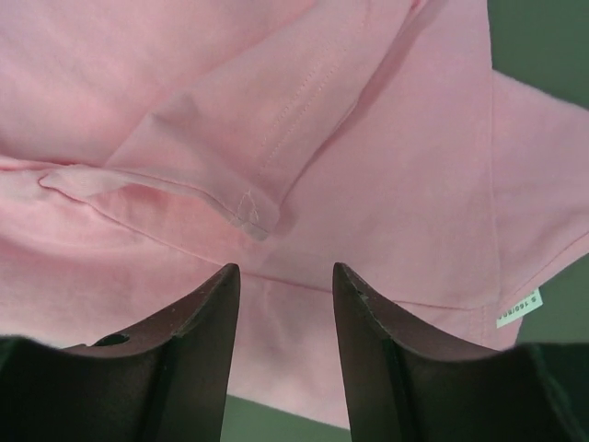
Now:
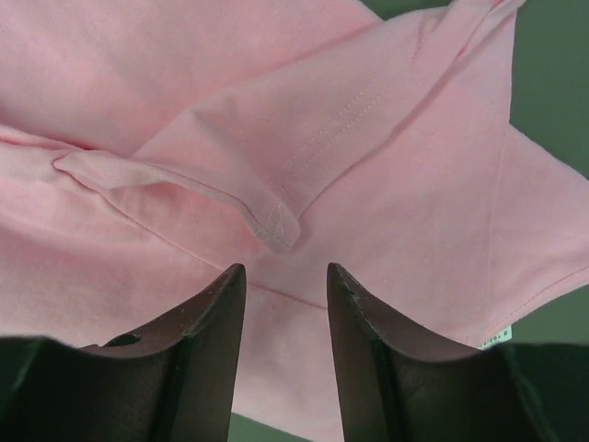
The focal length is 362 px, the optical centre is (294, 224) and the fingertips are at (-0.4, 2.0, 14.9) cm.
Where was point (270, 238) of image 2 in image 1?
[245, 225]
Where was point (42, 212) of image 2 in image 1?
[48, 228]
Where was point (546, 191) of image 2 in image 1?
[549, 136]
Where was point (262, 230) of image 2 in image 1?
[235, 218]
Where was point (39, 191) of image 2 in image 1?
[41, 210]
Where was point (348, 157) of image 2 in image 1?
[318, 134]
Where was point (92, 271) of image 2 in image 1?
[96, 276]
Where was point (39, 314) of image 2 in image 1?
[52, 318]
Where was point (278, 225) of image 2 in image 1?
[252, 211]
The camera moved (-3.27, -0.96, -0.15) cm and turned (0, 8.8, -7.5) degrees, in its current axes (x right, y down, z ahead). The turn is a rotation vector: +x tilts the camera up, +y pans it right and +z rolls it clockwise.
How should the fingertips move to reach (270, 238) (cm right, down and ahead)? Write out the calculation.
In image 1: (245, 225)
Lens distortion: small
Without the rotation = (245, 225) rotated by (0, -8.8, 7.5) degrees = (187, 215)
Parallax in x = 187 − 270 = -83 px
Pixels from centre = 187 − 294 = -107 px
Depth = (focal length × move right − pixels from centre × move ahead) / parallax = (362 × (-3.27) − (-107) × (-0.15)) / (-83) = (-1183.74 − 16.05) / (-83) = -1199.79 / (-83) = 14.5 cm
Right of the camera = (x − centre x) × depth / focal length = (270 − 294) × 14.5 / 362 = -1.0 cm
Down from the camera = (y − centre y) × depth / focal length = (238 − 224) × 14.5 / 362 = 0.6 cm
Offset = (right, down, depth) − fingertips = (-1.0, 0.6, 14.5) − (-0.4, 2.0, 14.9) = (-0.6, -1.4, -0.4) cm
Between the fingers? maybe
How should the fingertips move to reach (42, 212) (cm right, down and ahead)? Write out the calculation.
In image 1: (48, 228)
Lens distortion: small
Without the rotation = (48, 228) rotated by (0, -8.8, 7.5) degrees = (-42, 188)
Parallax in x = -42 − 42 = -84 px
Pixels from centre = -42 − 294 = -336 px
Depth = (focal length × move right − pixels from centre × move ahead) / parallax = (362 × (-3.27) − (-336) × (-0.15)) / (-84) = (-1183.74 − 50.4) / (-84) = -1234.14 / (-84) = 14.7 cm
Right of the camera = (x − centre x) × depth / focal length = (42 − 294) × 14.7 / 362 = -10.2 cm
Down from the camera = (y − centre y) × depth / focal length = (212 − 224) × 14.7 / 362 = -0.5 cm
Offset = (right, down, depth) − fingertips = (-10.2, -0.5, 14.7) − (-0.4, 2.0, 14.9) = (-9.8, -2.5, -0.2) cm
Between the fingers? no
